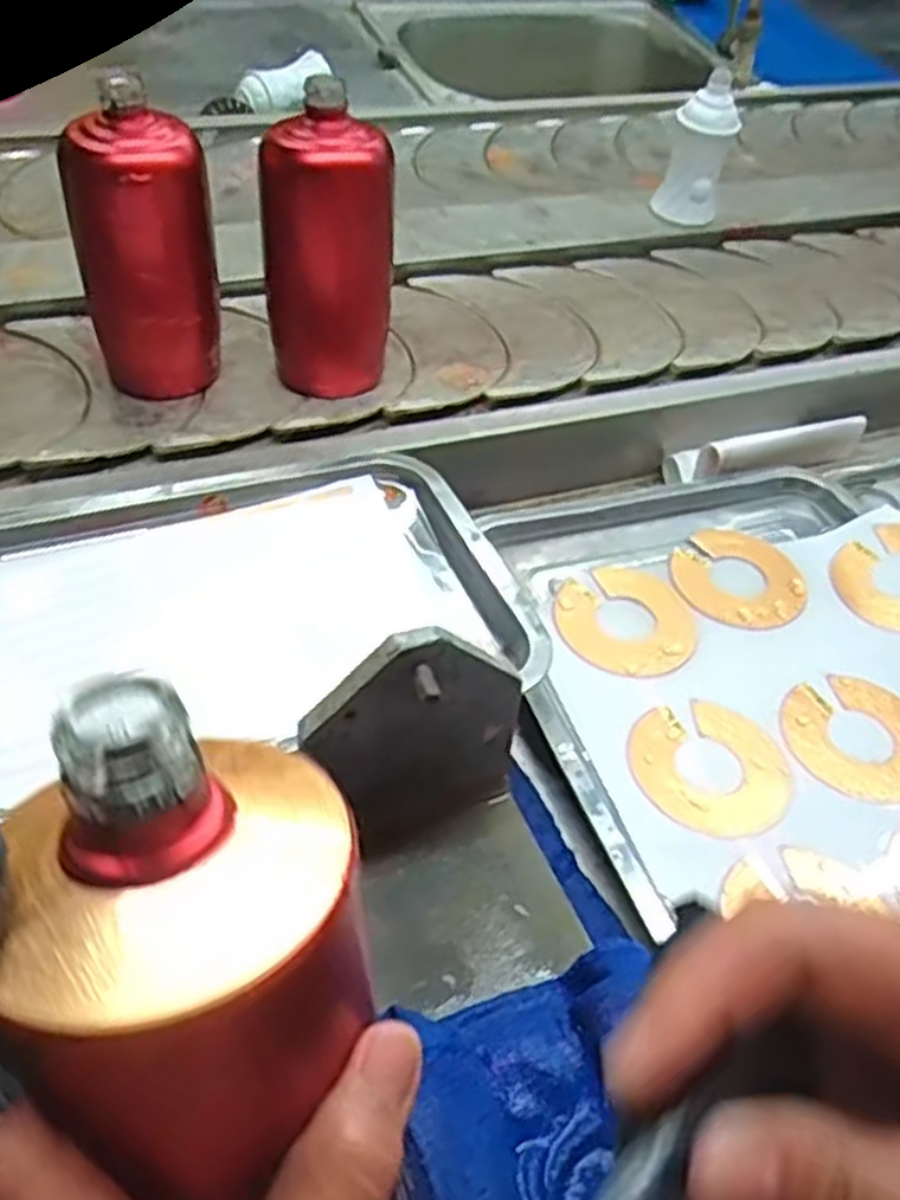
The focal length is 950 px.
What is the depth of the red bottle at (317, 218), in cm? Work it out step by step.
Edge pixels: (325, 76), (325, 398)
Real size ≈ 20.8 cm
Size in pixels = 398 − 76 = 322 px
Distance = focal length × real size ÷ size in pixels = 950 × 20.8 ÷ 322 = 61.4 cm
